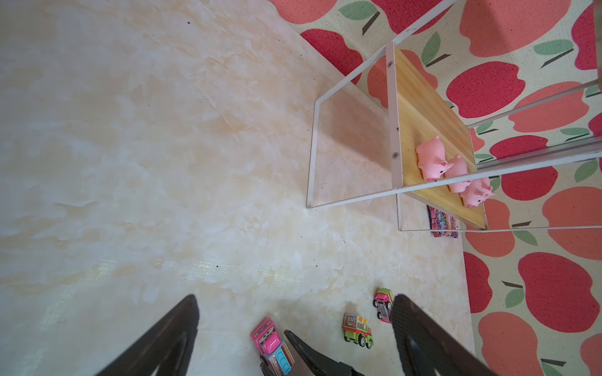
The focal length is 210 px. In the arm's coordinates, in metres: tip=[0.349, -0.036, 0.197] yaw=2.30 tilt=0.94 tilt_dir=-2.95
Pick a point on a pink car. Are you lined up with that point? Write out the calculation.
Pink car: at (274, 353)
Going straight down, the gripper lands at: (200, 274)
Offset right in the image ≈ 0.088 m
Offset up in the image ≈ -0.086 m
Image right, in the arm's axes = (cos(yaw), sin(yaw)) = (cos(2.30), sin(2.30)) = (-0.666, 0.746)
Image up, in the arm's axes = (-sin(yaw), cos(yaw)) = (-0.746, -0.666)
Move = offset right × image right + offset up × image up = 0.088 × (-0.666, 0.746) + (-0.086) × (-0.746, -0.666) = (0.006, 0.123) m
Goal = tip + move = (0.349, -0.036) + (0.006, 0.123) = (0.355, 0.087) m
Distance to move = √(0.006² + 0.123²) = 0.123 m
Lined up (within 0.02 m)? 0.123 ≥ 0.02, so no
